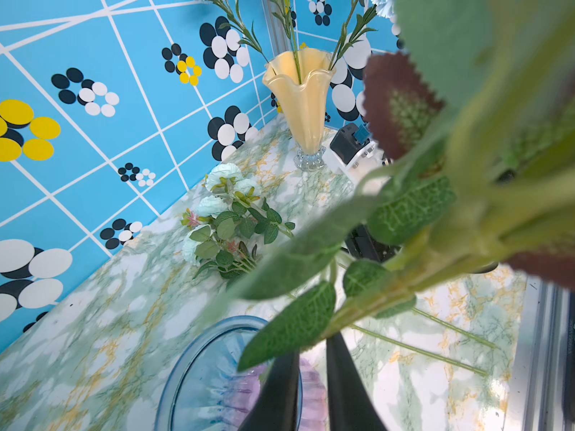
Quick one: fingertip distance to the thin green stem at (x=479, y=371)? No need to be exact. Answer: 37 cm
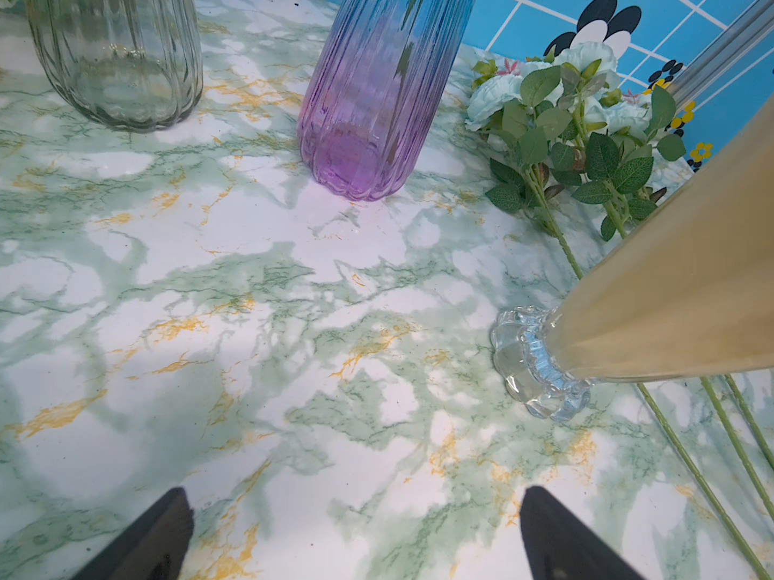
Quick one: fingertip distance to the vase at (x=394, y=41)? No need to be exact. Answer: 26 cm
